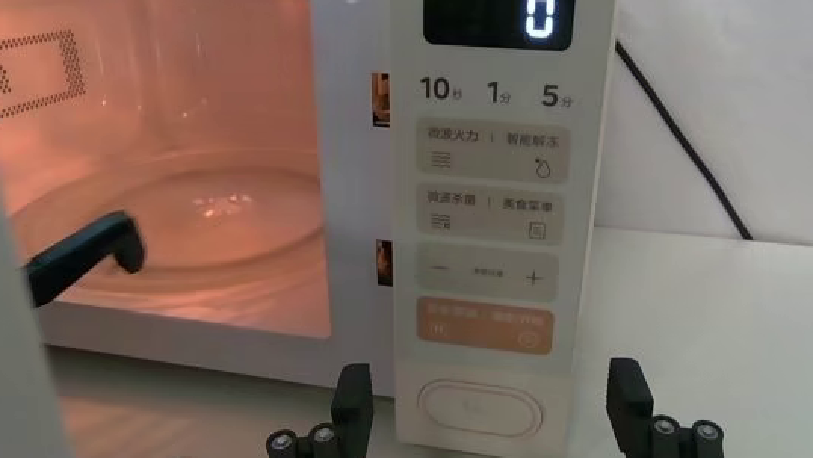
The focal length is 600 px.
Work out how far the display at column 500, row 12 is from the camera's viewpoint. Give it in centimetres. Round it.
I'd say 20 centimetres.
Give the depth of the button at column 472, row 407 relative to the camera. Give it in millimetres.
It's roughly 269 millimetres from the lens.
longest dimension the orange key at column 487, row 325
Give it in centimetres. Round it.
I'd guess 6 centimetres.
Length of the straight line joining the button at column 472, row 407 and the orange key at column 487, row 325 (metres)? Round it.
Estimated: 0.05 metres.
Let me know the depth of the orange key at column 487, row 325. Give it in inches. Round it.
10 inches or so.
